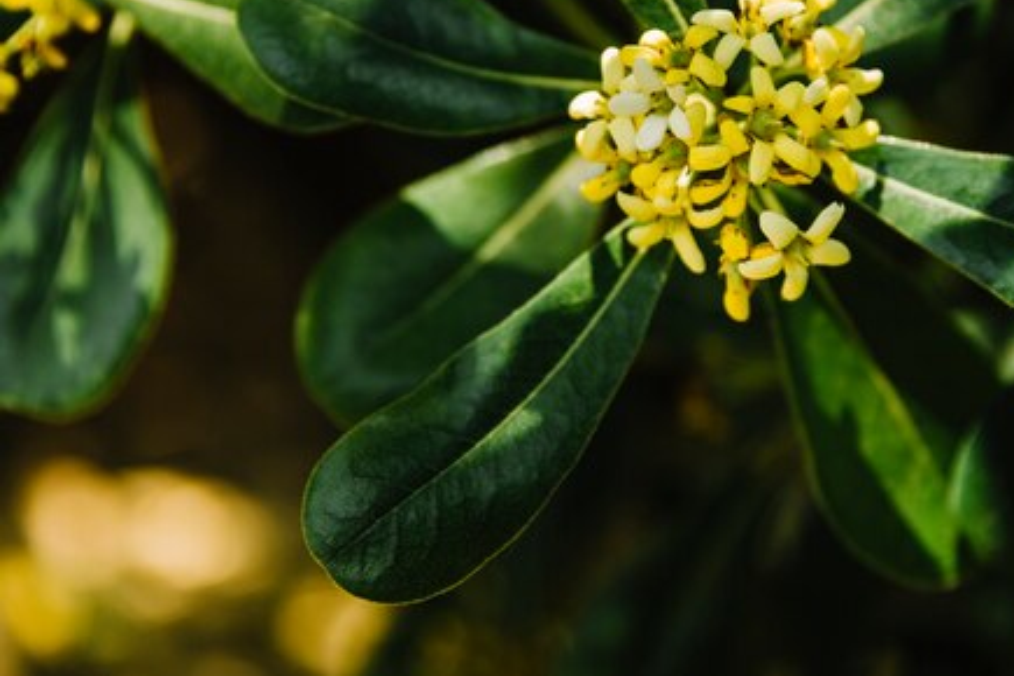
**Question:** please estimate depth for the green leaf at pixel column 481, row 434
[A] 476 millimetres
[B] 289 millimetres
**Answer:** B

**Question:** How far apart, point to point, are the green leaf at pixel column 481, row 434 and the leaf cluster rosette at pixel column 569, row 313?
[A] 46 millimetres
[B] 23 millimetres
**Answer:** B

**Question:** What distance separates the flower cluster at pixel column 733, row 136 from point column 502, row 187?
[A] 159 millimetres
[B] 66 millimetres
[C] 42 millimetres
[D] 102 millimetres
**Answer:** B

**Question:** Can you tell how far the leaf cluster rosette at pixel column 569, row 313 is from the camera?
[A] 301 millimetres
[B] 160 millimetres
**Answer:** A

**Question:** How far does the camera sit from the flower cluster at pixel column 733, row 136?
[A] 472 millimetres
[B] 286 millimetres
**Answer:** B

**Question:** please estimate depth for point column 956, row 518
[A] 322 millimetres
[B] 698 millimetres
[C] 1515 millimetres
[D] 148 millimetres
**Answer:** A

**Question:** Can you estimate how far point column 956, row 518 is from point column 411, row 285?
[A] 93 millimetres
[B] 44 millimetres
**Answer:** A

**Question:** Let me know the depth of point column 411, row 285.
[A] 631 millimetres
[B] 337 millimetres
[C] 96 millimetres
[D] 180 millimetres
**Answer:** B

